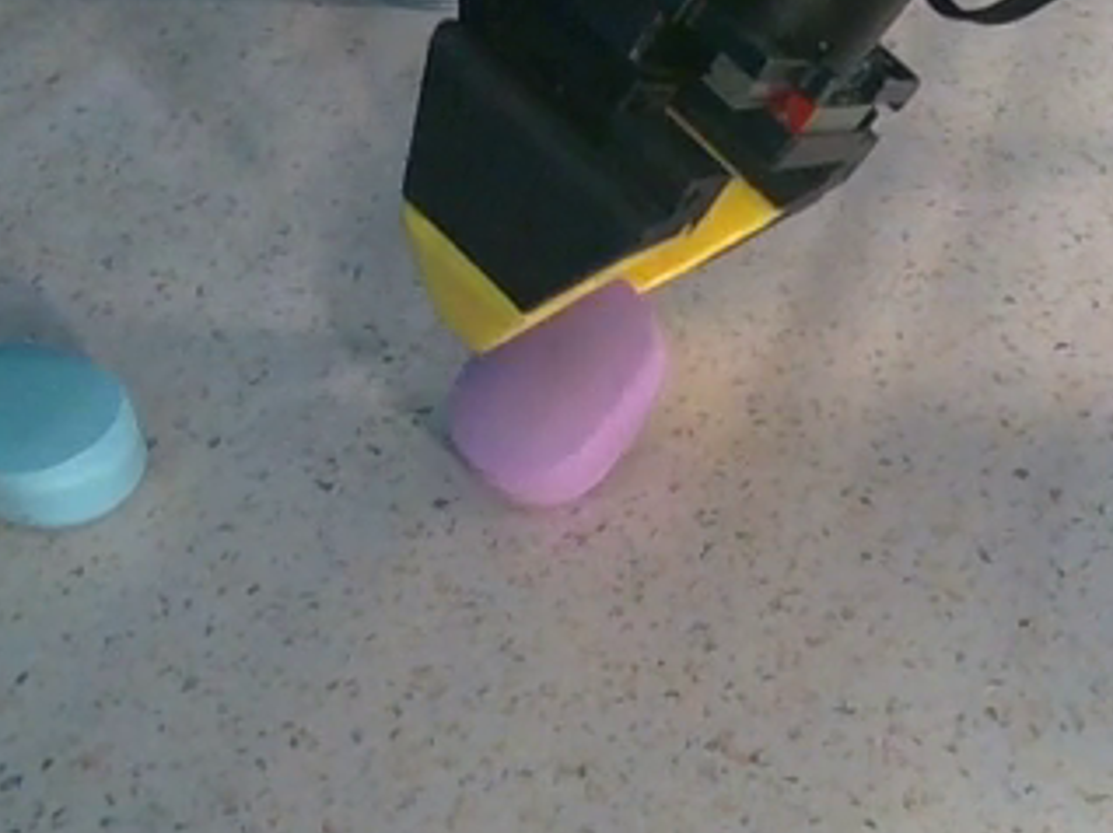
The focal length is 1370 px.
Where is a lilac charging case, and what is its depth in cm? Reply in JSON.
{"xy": [547, 407], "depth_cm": 32.6}
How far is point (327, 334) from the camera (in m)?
0.38
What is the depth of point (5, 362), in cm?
34.0
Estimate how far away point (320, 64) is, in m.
0.48
